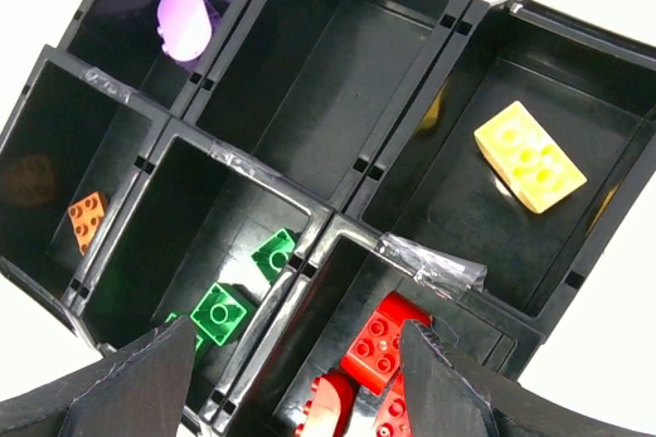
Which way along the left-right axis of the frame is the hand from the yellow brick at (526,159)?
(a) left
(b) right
a
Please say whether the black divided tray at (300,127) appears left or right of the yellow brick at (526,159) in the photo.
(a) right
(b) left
b
